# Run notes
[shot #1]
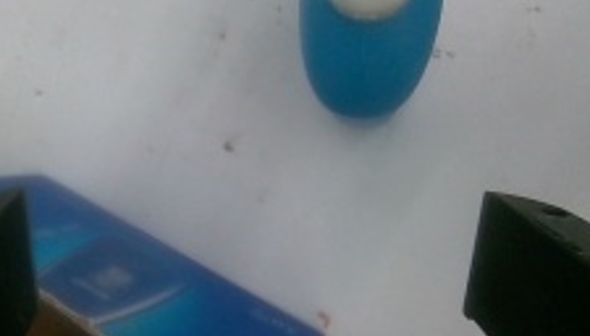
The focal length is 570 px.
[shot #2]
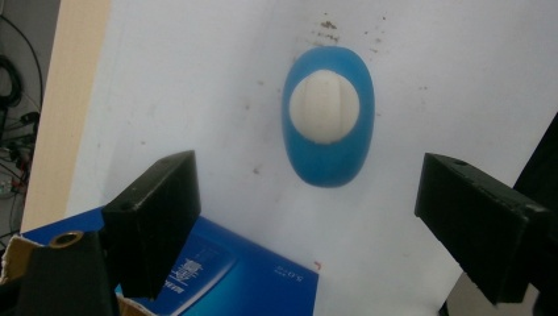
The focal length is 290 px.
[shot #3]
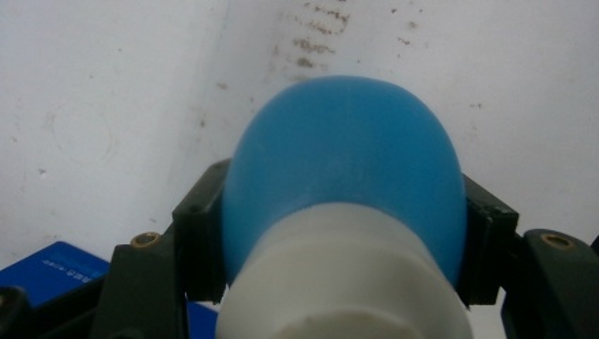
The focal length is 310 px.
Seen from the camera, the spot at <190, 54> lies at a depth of 21.4 cm.
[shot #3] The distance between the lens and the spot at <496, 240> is 7.3 cm.
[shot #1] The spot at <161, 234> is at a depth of 40.7 cm.
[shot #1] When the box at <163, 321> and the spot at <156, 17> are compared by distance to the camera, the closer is the box at <163, 321>.
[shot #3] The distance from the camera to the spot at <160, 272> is 6.1 cm.
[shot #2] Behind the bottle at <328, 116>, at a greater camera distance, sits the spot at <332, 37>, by 17.5 cm.
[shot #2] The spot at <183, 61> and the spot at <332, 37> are 17.6 cm apart.
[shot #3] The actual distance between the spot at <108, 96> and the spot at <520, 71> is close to 28.7 cm.
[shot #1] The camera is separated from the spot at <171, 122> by 40.1 cm.
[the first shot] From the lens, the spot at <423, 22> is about 21.6 cm away.
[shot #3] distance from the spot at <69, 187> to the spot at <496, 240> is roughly 29.9 cm
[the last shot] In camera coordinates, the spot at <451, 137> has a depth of 20.8 cm.
